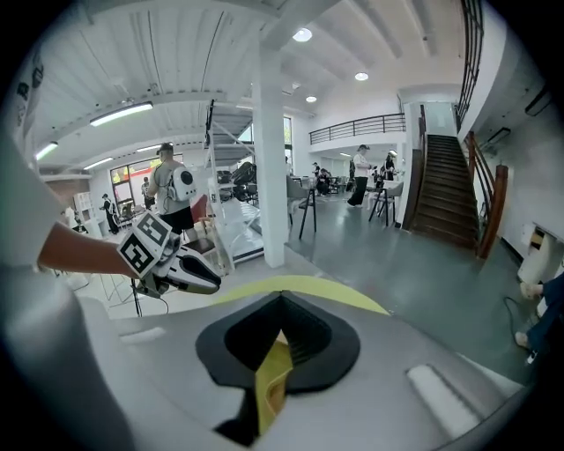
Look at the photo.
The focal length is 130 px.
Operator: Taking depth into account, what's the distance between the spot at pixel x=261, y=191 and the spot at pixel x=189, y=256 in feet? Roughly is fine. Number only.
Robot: 4
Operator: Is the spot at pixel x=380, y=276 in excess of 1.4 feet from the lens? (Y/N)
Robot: Y.
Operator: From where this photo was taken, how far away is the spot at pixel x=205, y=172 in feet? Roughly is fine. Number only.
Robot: 15
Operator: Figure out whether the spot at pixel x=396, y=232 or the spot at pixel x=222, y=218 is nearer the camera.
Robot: spot at pixel x=222, y=218
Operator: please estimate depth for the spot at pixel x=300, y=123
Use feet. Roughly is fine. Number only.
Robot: 20
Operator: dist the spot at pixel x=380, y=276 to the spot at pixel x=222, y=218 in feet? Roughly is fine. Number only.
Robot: 5
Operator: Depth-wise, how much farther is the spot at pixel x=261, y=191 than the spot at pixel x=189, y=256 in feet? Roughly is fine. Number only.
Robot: 4
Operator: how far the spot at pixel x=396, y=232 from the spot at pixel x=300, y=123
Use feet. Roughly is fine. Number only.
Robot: 23
